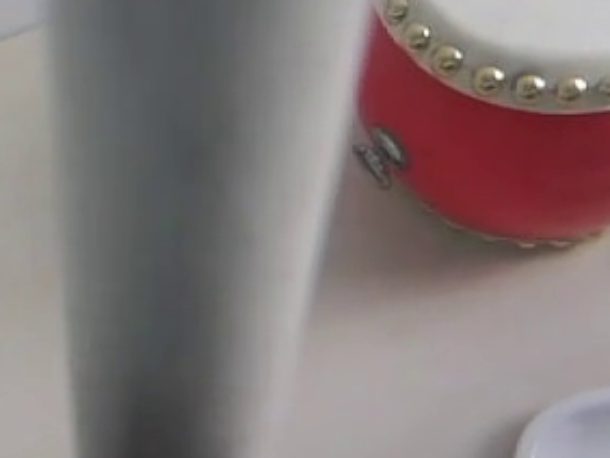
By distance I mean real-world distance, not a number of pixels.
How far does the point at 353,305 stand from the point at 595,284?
9.0 cm

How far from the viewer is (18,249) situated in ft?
1.475

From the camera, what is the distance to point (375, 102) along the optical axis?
39.4 cm

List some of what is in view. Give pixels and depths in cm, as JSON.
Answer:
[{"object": "drum", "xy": [572, 29], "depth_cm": 35.0}]

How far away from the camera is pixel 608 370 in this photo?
0.406 m

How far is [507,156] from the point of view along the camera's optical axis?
0.369 meters

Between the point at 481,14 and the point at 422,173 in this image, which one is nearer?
the point at 481,14

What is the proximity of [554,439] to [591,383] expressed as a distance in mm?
30

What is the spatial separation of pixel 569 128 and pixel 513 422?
0.362 feet

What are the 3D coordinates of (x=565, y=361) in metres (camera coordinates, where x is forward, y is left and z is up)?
(0.408, -0.094, -0.049)

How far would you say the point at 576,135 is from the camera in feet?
1.173

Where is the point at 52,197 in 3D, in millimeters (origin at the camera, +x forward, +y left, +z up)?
(461, 111, 14)

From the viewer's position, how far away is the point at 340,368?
412mm

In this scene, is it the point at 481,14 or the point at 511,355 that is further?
the point at 511,355

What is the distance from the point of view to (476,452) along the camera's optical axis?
0.393m

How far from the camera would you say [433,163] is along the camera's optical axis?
1.277ft
